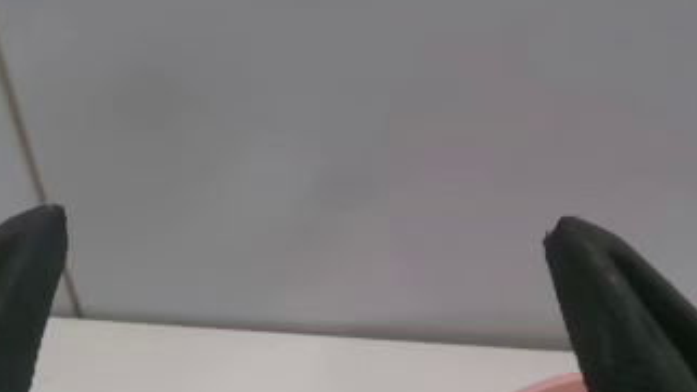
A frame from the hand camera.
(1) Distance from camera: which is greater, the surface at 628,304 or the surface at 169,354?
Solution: the surface at 169,354
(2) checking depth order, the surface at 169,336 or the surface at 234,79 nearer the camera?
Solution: the surface at 234,79
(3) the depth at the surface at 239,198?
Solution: 0.266 m
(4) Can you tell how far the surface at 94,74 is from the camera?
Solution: 0.227 m
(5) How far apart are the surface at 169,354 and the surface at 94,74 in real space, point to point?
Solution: 0.132 m
